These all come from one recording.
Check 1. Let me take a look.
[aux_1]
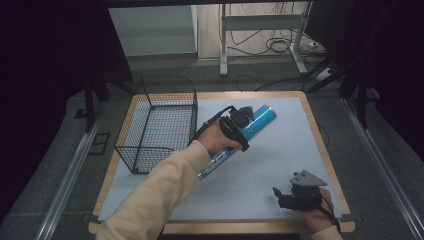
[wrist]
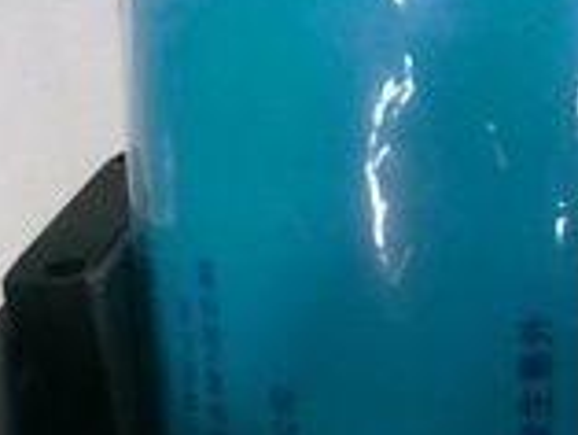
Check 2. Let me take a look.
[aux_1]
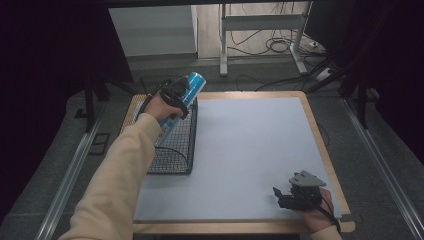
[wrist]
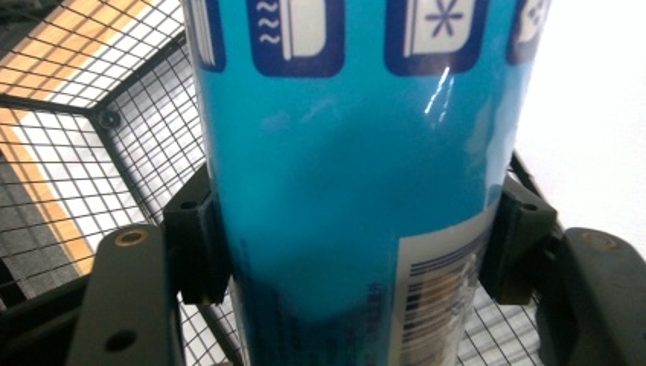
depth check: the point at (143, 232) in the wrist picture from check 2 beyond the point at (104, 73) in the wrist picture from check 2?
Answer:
No.
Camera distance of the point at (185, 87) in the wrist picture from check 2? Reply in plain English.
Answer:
The point at (185, 87) in the wrist picture from check 2 is at a depth of 0.239 meters.
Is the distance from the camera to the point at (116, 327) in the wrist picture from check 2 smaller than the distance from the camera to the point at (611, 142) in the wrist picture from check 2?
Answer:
Yes.
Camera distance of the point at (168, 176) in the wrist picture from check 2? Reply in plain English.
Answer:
The z-distance from the camera to the point at (168, 176) in the wrist picture from check 2 is 0.253 meters.
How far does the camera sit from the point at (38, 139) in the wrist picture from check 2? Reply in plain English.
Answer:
The z-distance from the camera to the point at (38, 139) in the wrist picture from check 2 is 0.245 meters.
